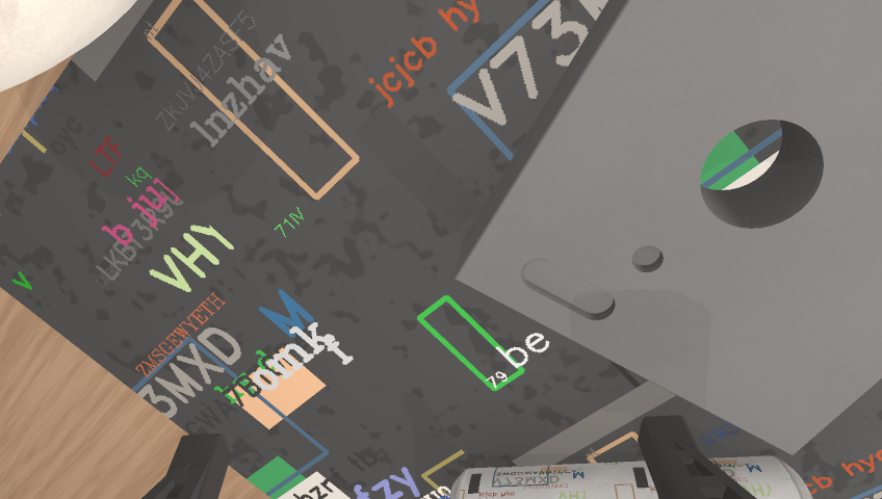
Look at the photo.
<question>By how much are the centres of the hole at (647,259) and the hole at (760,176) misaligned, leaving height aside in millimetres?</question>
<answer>36 mm</answer>
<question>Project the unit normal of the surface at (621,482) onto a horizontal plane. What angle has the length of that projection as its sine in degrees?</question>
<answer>83°</answer>
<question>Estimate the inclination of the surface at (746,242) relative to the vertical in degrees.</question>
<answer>90°</answer>
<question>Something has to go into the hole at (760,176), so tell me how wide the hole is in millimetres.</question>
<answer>30 mm</answer>
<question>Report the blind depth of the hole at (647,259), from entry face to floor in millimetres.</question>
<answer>5 mm</answer>
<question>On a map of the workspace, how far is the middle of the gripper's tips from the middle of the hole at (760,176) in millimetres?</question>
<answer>82 mm</answer>
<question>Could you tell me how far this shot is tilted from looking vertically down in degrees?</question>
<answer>27°</answer>
